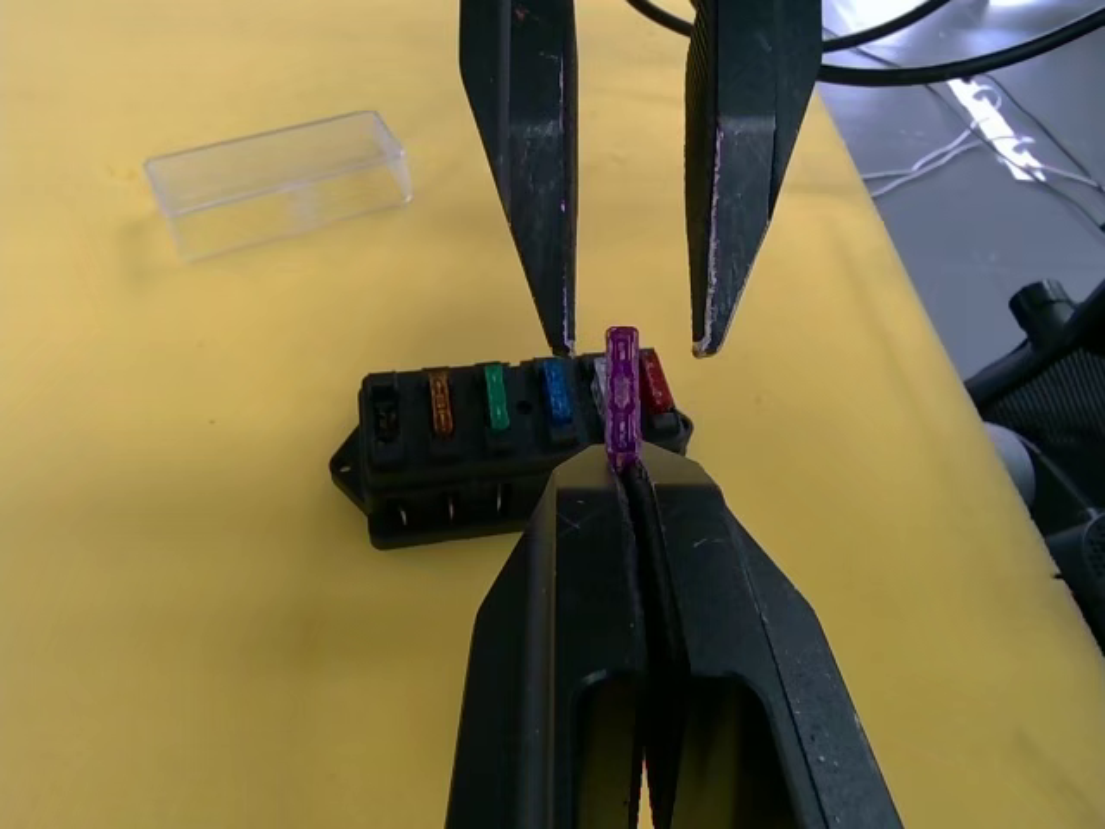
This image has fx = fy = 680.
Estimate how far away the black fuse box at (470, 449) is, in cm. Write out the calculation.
Physical span ≈ 4.7 cm
Opposite edges: (463, 369), (478, 536)
Span in pixels = √((478 − 463)² + (536 − 369)²) = 168 px
Distance from the camera = focal length × physical span ÷ span in pixels = 680 × 4.7 ÷ 168 = 19.0 cm
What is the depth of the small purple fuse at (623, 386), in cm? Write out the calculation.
Physical span ≈ 1.8 cm
Opposite edges: (623, 327), (623, 468)
Span in pixels = 468 − 327 = 141 px
Distance from the camera = focal length × physical span ÷ span in pixels = 680 × 1.8 ÷ 141 = 8.7 cm
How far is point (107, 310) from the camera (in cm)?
23.4
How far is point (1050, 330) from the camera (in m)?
0.567
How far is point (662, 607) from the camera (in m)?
0.065
